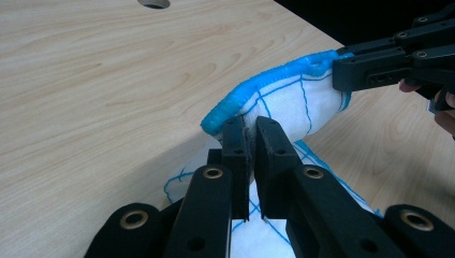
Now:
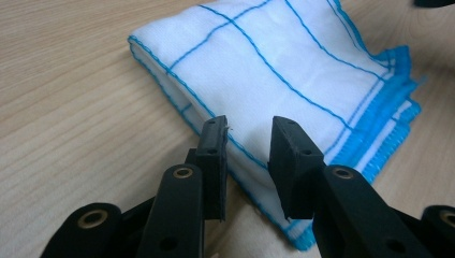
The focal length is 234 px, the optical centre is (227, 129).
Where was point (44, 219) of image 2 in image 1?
out of view
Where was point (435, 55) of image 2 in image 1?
[405, 170]
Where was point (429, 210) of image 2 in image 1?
on the gripper
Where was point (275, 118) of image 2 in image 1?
on the gripper
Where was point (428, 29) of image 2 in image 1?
[398, 144]
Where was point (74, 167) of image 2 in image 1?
out of view
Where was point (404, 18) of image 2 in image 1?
[379, 135]
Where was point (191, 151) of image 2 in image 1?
on the gripper
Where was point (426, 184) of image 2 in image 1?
out of view
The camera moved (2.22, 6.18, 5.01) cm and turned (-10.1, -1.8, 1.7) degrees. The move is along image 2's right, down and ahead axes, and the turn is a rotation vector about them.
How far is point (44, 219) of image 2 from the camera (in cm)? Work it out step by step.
Same point in image 1: out of view, so can't triangulate
Depth ≈ 9.2 cm
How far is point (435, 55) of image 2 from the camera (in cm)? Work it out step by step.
Same point in image 1: (405, 170)
Lens distortion: small
Corrected for the turn = (405, 170) rotated by (10.1, 1.8, -1.7) degrees = (415, 123)
Shift in y = 123 - 55 = 68 px
Pixels from centre = 123 - 129 = -6 px
Depth = (focal length · move down - pixels from centre · move ahead) / shift = (234 · 6.18 - (-6) · 5.01) / 68 = (1446.12 - (-30.06)) / 68 = 1476.18 / 68 = 21.7 cm
